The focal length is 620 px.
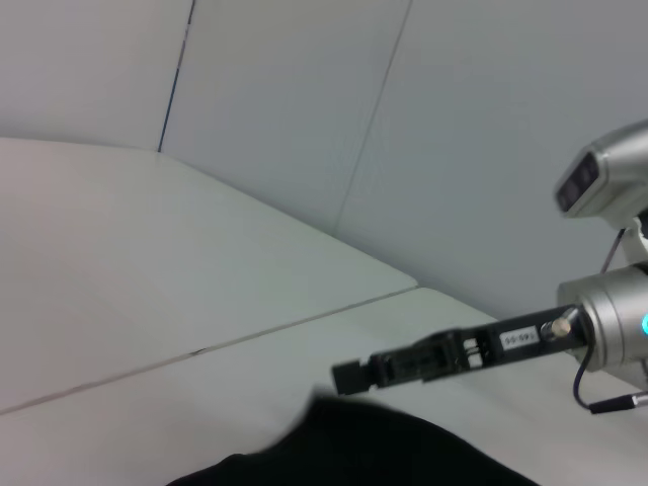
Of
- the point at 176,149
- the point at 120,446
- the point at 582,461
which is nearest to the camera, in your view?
the point at 120,446

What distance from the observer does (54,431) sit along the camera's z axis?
36.2cm

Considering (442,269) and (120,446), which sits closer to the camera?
(120,446)

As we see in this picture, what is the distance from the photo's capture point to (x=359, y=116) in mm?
928

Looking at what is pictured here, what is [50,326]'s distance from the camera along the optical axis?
467 millimetres

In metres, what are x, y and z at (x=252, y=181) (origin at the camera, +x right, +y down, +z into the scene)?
(-0.108, -0.109, 1.037)

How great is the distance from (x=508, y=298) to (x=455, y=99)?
0.28 metres

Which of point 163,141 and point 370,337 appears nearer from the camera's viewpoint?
point 370,337

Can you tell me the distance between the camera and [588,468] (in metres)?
0.53

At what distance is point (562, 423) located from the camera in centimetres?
59.4

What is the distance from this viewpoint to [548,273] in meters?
0.82

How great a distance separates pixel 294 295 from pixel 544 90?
0.42 meters

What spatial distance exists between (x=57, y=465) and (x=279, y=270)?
0.42 m

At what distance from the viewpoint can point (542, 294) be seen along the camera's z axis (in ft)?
2.71

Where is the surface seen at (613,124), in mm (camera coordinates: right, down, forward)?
(361, -150, 761)

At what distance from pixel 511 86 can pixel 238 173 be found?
46.1 cm

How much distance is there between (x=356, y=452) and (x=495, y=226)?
49.7 cm

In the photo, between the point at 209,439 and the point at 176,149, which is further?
the point at 176,149

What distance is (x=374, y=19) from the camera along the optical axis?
0.90 m

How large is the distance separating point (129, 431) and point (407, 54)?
0.68 meters

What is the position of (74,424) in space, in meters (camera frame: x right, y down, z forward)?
(-0.145, 0.107, 0.373)

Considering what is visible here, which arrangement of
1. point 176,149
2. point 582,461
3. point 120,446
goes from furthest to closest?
1. point 176,149
2. point 582,461
3. point 120,446

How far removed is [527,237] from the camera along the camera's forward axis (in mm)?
826
